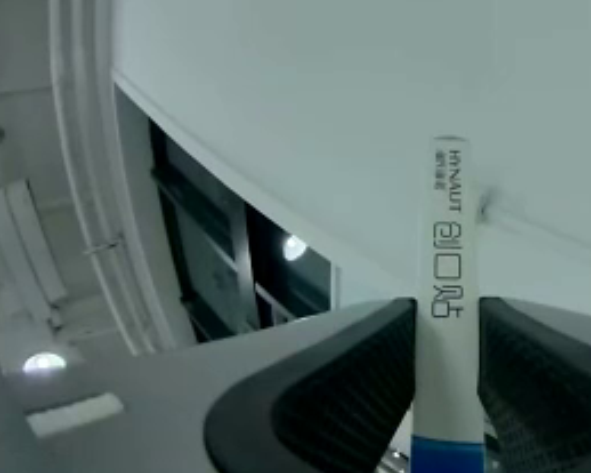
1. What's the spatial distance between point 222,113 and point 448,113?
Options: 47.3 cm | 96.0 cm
96.0 cm
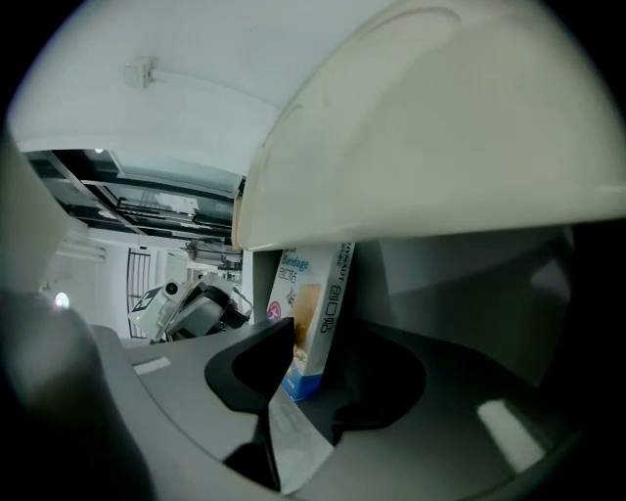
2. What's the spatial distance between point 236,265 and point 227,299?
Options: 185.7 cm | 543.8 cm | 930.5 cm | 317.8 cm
317.8 cm
